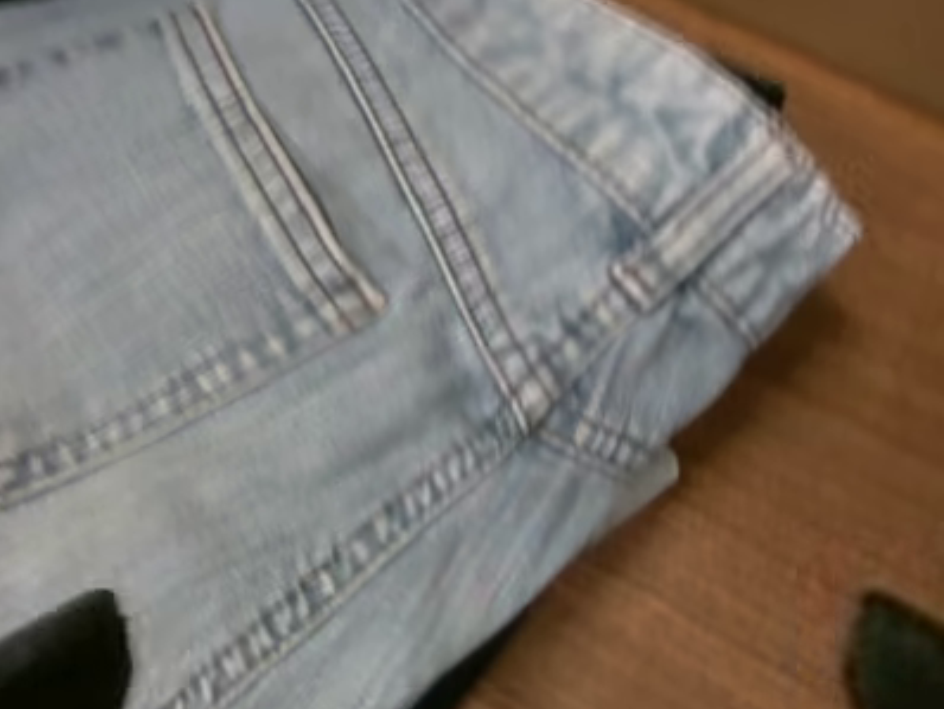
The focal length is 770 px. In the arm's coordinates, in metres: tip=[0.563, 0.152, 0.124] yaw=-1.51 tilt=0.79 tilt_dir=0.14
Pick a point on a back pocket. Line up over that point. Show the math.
Back pocket: pixel (46, 285)
Where the gripper would land: (524, 625)
Error right in the image ≈ -0.123 m
Error up in the image ≈ 0.083 m
Image right, in the arm's axes = (cos(yaw), sin(yaw)) = (cos(-1.51), sin(-1.51)) = (0.061, -0.998)
Image up, in the arm's axes = (-sin(yaw), cos(yaw)) = (0.998, 0.061)
Move = error right × image right + error up × image up = -0.123 × (0.061, -0.998) + 0.083 × (0.998, 0.061) = (0.075, 0.128) m
Target = tip + move = (0.563, 0.152) + (0.075, 0.128) = (0.638, 0.280) m
Length of the move = √(0.075² + 0.128²) = 0.148 m
Already lined up (within 0.02 m)? 0.148 ≥ 0.02, so no
